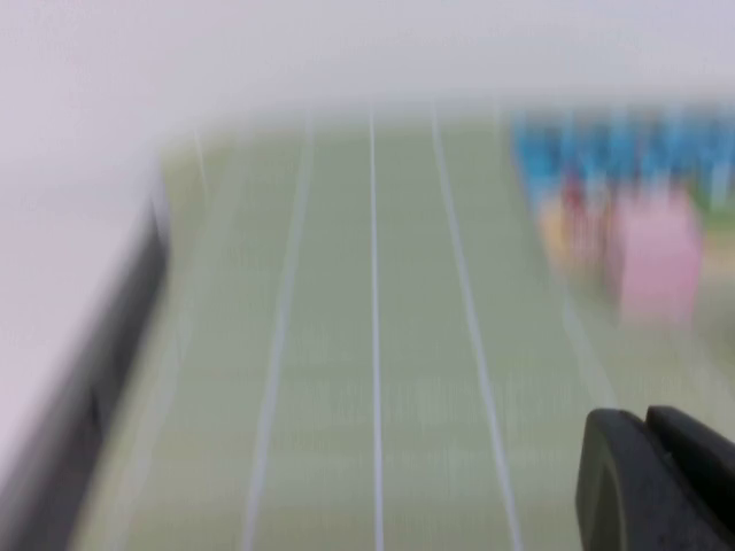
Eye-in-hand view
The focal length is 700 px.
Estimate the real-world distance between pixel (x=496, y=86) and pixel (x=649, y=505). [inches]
19.7
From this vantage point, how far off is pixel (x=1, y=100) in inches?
21.1
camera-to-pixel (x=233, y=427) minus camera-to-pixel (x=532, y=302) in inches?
-2.5
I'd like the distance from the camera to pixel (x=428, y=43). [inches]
20.8
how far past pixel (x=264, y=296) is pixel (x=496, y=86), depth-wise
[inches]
7.3
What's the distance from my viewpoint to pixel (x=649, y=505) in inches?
3.3
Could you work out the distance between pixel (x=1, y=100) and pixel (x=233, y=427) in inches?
15.3
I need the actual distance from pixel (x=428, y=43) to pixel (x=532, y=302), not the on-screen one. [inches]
10.4
